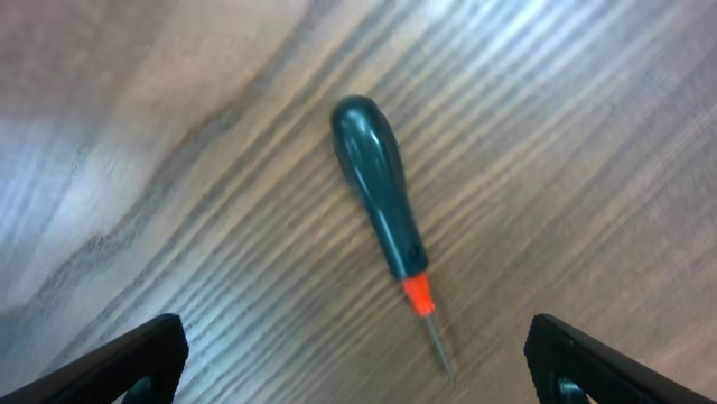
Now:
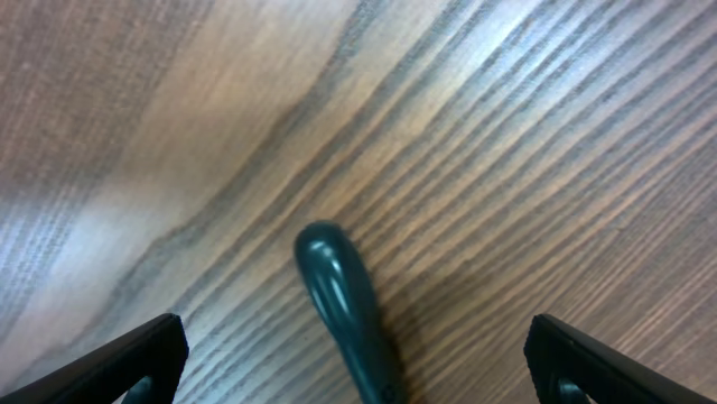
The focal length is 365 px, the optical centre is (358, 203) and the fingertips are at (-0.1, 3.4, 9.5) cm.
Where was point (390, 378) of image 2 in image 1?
[413, 240]
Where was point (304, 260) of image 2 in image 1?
[341, 129]
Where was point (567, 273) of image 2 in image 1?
[565, 148]
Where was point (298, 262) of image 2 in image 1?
[335, 132]
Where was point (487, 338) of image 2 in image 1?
[497, 209]
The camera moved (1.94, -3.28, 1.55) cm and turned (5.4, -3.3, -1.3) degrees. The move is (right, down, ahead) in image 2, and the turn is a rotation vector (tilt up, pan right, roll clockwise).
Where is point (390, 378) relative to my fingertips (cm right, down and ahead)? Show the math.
Same point in image 1: (413, 240)
Lens distortion: small
Corrected for the turn = (413, 240) rotated by (-5.4, 3.3, 1.3) degrees = (434, 277)
Shift in y = 277 - 378 = -101 px
Pixels from centre = 277 - 203 = 74 px
Depth = (focal length * move down - pixels from centre * move ahead) / shift = (365 * (-3.28) - 74 * 1.55) / (-101) = (-1197.2 - 114.7) / (-101) = -1311.9 / (-101) = 13.0 cm
Right of the camera = (x - centre x) * depth / focal length = (390 - 358) * 13.0 / 365 = 1.1 cm
Down from the camera = (y - centre y) * depth / focal length = (378 - 203) * 13.0 / 365 = 6.2 cm
From the fingertips = (right, down, depth) - fingertips = (1.1, 6.2, 13.0) - (-0.1, 3.4, 9.5) = (1.2, 2.8, 3.5) cm
Between the fingers? no
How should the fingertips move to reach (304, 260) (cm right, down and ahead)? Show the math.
Same point in image 1: (341, 129)
Lens distortion: small
Corrected for the turn = (341, 129) rotated by (-5.4, 3.3, 1.3) degrees = (363, 164)
Shift in y = 164 - 260 = -96 px
Pixels from centre = 164 - 203 = -39 px
Depth = (focal length * move down - pixels from centre * move ahead) / shift = (365 * (-3.28) - (-39) * 1.55) / (-96) = (-1197.2 - (-60.45)) / (-96) = -1136.75 / (-96) = 11.8 cm
Right of the camera = (x - centre x) * depth / focal length = (304 - 358) * 11.8 / 365 = -1.7 cm
Down from the camera = (y - centre y) * depth / focal length = (260 - 203) * 11.8 / 365 = 1.8 cm
From the fingertips = (right, down, depth) - fingertips = (-1.7, 1.8, 11.8) - (-0.1, 3.4, 9.5) = (-1.6, -1.6, 2.3) cm
Between the fingers? no
